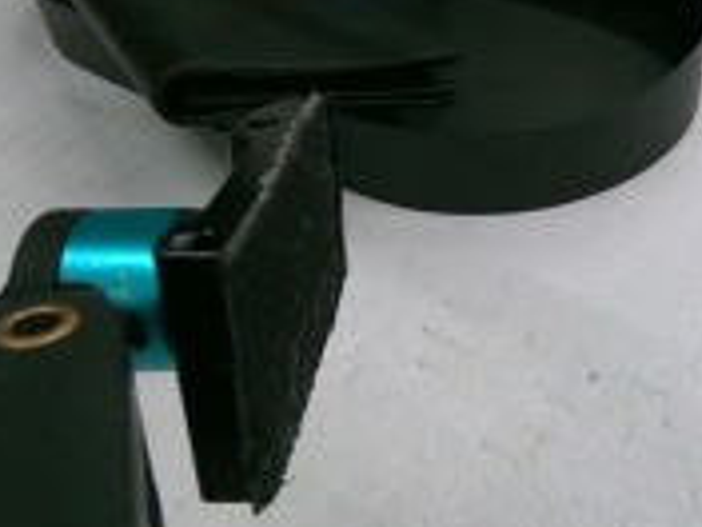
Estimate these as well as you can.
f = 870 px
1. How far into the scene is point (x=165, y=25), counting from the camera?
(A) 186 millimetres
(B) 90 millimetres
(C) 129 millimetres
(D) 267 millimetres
(D) 267 millimetres
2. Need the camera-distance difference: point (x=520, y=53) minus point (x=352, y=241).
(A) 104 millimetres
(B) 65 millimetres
(B) 65 millimetres
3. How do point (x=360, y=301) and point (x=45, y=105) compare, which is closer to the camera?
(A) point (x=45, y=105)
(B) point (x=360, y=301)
(B) point (x=360, y=301)
